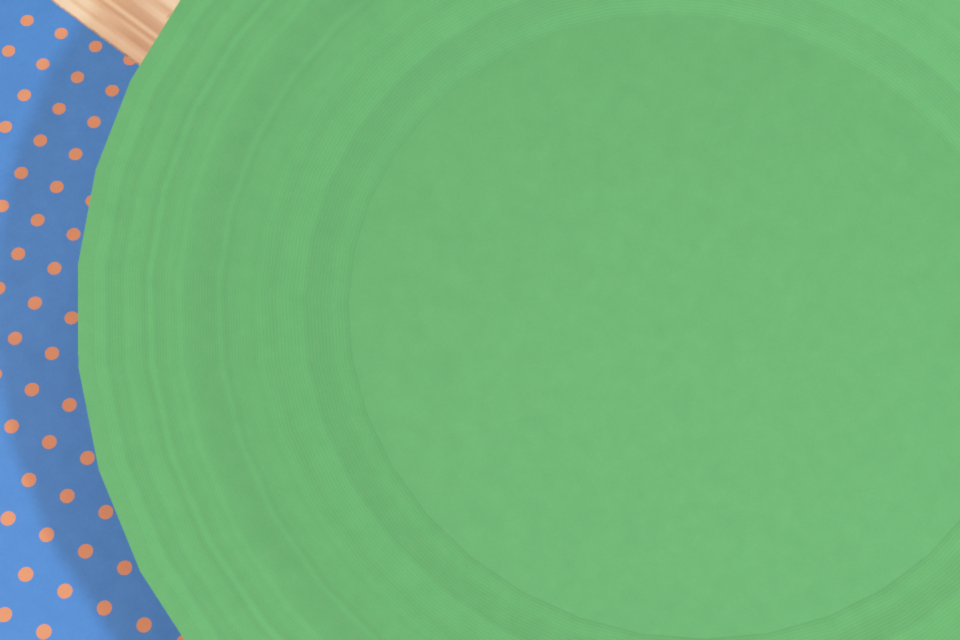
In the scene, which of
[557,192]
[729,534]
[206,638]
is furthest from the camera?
[557,192]

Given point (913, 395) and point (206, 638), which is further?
point (913, 395)

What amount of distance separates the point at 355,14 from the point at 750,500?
12.8 cm

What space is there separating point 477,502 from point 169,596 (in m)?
0.06

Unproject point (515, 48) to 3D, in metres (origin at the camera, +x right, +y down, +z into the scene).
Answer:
(0.008, -0.058, 0.348)

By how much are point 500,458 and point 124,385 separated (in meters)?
0.07

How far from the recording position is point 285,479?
0.30 meters

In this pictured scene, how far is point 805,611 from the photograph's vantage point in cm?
30.4

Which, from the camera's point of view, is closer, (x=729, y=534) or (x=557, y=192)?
(x=729, y=534)

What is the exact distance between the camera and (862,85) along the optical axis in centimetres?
34.6

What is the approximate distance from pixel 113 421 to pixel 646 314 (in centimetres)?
10.6

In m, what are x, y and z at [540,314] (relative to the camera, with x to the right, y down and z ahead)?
(0.012, -0.001, 0.325)

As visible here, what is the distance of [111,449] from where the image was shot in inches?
11.55

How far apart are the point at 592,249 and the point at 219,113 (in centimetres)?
8.0

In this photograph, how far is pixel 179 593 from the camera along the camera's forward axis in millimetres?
284

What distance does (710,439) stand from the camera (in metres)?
0.32

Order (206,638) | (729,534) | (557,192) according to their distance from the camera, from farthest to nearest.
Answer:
(557,192) > (729,534) > (206,638)

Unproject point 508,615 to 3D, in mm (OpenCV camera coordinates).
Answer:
(5, 54, 300)

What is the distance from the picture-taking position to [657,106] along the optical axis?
0.34m

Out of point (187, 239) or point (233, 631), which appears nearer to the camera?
point (233, 631)

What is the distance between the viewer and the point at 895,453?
316 millimetres

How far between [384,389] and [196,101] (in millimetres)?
69

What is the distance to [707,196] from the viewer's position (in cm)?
33.6
